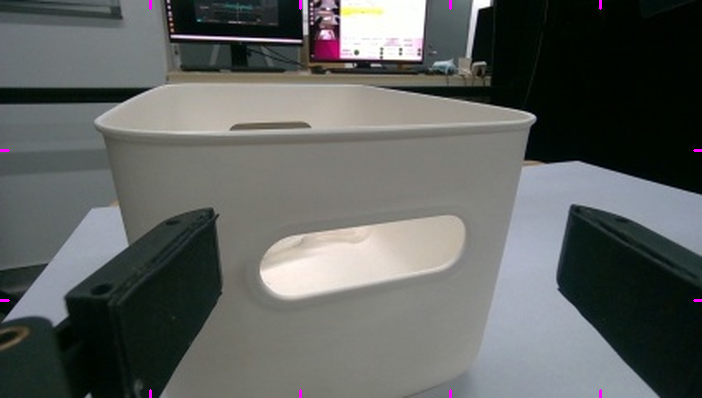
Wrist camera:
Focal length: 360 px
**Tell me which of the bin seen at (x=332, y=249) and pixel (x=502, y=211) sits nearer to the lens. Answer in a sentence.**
Comparing how far the bin seen at (x=332, y=249) and pixel (x=502, y=211) are from the camera, the nearer is pixel (x=502, y=211).

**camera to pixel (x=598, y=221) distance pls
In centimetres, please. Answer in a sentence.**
In this image, the depth of pixel (x=598, y=221) is roughly 8.3 centimeters.

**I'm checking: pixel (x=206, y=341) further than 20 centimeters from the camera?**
no

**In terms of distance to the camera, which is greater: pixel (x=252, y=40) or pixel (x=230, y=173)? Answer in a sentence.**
Ranking pixel (x=252, y=40) and pixel (x=230, y=173) by depth, the farther comes out as pixel (x=252, y=40).

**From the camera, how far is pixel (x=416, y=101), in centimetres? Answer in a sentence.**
Pixel (x=416, y=101) lies at roughly 26.4 centimeters from the camera.

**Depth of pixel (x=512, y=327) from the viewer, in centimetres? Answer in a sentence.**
The scene depth at pixel (x=512, y=327) is 24.8 centimeters.

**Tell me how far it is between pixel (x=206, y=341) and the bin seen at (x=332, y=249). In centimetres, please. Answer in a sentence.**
Pixel (x=206, y=341) and the bin seen at (x=332, y=249) are 21.3 centimeters apart.

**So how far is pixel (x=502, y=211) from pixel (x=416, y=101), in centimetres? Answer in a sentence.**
A string stretched from pixel (x=502, y=211) to pixel (x=416, y=101) would measure 12.9 centimeters.

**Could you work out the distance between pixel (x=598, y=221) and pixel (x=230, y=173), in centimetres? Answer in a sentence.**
A straight line from pixel (x=598, y=221) to pixel (x=230, y=173) would be 9.9 centimeters long.

